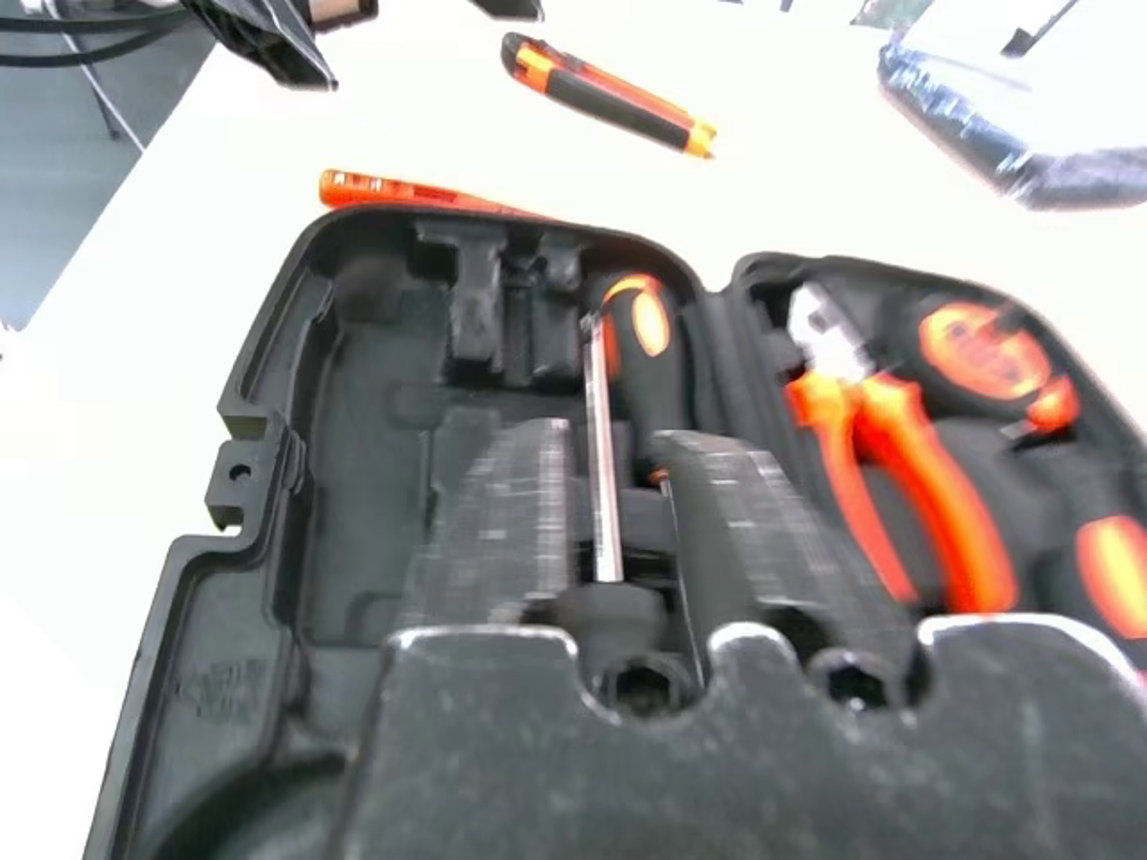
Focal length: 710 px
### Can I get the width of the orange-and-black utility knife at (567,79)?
25 mm

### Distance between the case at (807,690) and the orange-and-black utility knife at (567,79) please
396 mm

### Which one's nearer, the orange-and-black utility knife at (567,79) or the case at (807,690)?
The case

